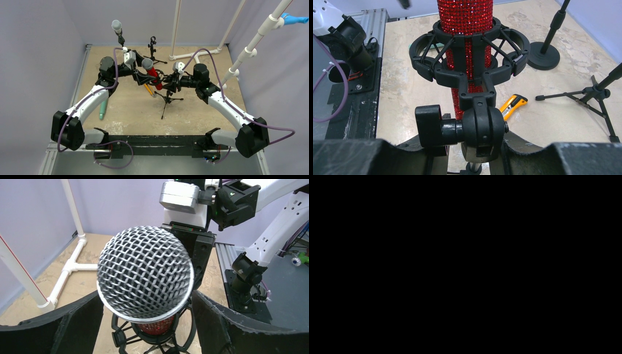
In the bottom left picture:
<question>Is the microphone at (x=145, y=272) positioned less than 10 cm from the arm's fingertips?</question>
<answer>Yes</answer>
